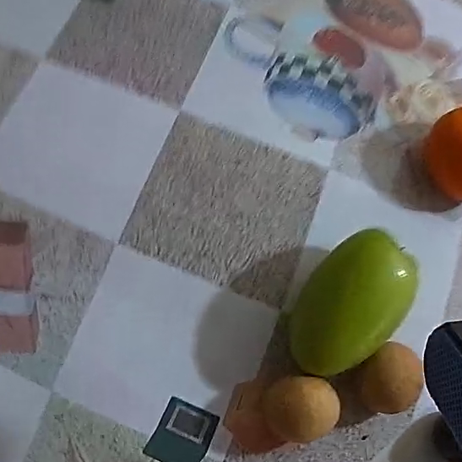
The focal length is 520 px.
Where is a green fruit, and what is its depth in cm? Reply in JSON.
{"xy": [357, 296], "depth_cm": 15.9}
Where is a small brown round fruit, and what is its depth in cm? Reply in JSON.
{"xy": [301, 407], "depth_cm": 15.5}
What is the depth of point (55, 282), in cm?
18.4
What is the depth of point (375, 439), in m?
0.17
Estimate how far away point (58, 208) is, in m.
0.19
